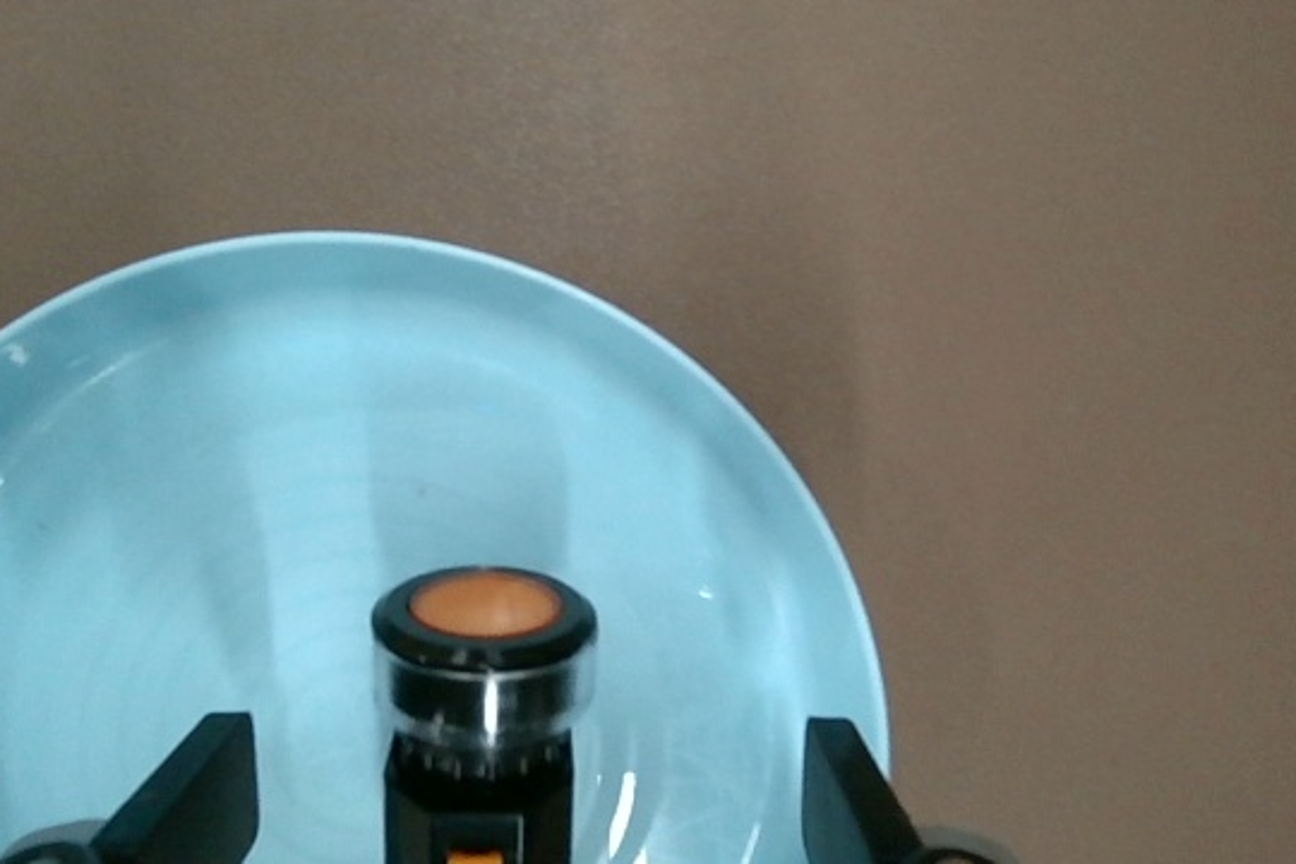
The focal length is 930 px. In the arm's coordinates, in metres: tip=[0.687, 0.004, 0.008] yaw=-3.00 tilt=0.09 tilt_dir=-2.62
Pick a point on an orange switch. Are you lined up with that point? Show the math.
Orange switch: pixel (486, 723)
Going straight down, the gripper lands at: (529, 767)
Offset right in the picture ≈ -0.006 m
Offset up in the picture ≈ 0.020 m
Picture right, in the arm's axes = (cos(yaw), sin(yaw)) = (cos(-3.00), sin(-3.00)) = (-0.990, -0.141)
Picture up, in the arm's axes = (-sin(yaw), cos(yaw)) = (0.141, -0.990)
Move = offset right × picture right + offset up × picture up = -0.006 × (-0.990, -0.141) + 0.020 × (0.141, -0.990) = (0.009, -0.019) m
Goal = tip + move = (0.687, 0.004) + (0.009, -0.019) = (0.696, -0.015) m
Distance to move = √(0.009² + (-0.019)²) = 0.021 m
Lined up (within 0.02 m)? 0.021 ≥ 0.02, so no
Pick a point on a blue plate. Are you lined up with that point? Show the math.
Blue plate: pixel (174, 454)
Going straight down, the gripper lands at: (529, 767)
Offset right in the picture ≈ -0.061 m
Offset up in the picture ≈ 0.056 m
Picture right, in the arm's axes = (cos(yaw), sin(yaw)) = (cos(-3.00), sin(-3.00)) = (-0.990, -0.141)
Picture up, in the arm's axes = (-sin(yaw), cos(yaw)) = (0.141, -0.990)
Move = offset right × picture right + offset up × picture up = -0.061 × (-0.990, -0.141) + 0.056 × (0.141, -0.990) = (0.068, -0.047) m
Goal = tip + move = (0.687, 0.004) + (0.068, -0.047) = (0.755, -0.043) m
Distance to move = √(0.068² + (-0.047)²) = 0.083 m
Lined up (within 0.02 m)? 0.083 ≥ 0.02, so no
